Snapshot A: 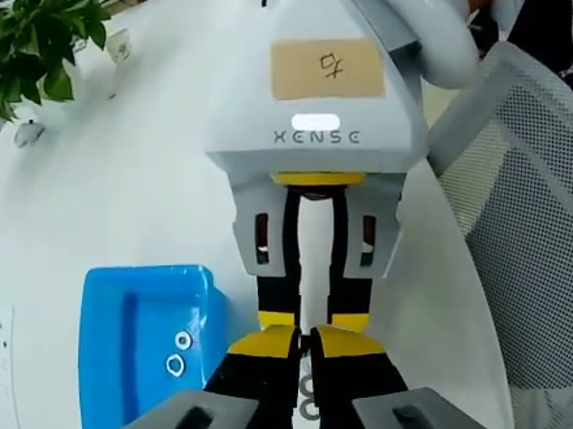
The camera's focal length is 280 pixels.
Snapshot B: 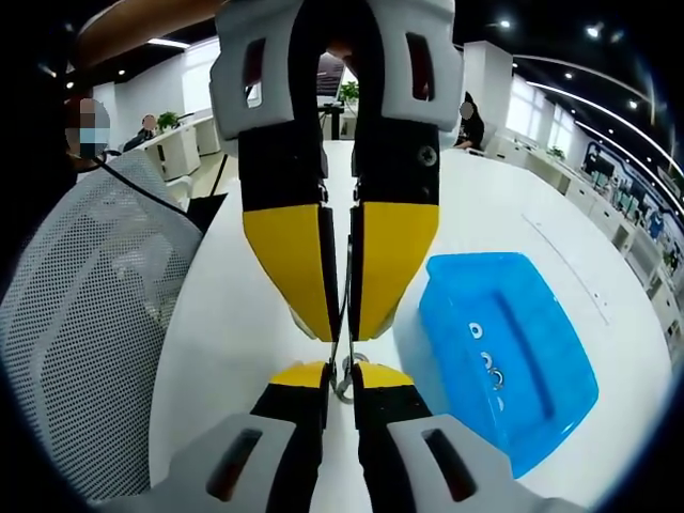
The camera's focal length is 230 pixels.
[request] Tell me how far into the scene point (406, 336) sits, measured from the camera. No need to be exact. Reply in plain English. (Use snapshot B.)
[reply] By my estimate, point (406, 336) is 0.17 meters from the camera.
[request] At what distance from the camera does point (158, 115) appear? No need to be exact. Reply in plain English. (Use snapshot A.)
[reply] Point (158, 115) sits 0.37 meters from the camera.
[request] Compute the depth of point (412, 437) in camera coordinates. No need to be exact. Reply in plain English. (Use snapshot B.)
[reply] From where the picture was taken, point (412, 437) is about 0.05 meters away.
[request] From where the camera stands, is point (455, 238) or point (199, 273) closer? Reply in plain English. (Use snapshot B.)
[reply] In the depth comparison of point (455, 238) and point (199, 273), the closer one is point (199, 273).
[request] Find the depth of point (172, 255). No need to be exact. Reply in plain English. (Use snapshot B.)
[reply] By my estimate, point (172, 255) is 0.20 meters from the camera.
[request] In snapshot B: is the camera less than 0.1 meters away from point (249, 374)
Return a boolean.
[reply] false
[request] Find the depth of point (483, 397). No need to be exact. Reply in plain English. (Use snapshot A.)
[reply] Looking through the camera, point (483, 397) is about 0.15 meters away.
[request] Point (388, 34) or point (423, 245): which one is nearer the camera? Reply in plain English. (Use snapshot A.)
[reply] Depth-wise, of point (388, 34) and point (423, 245), the nearer is point (388, 34).
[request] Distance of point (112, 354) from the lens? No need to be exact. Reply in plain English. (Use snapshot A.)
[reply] The distance between the lens and point (112, 354) is 0.18 meters.
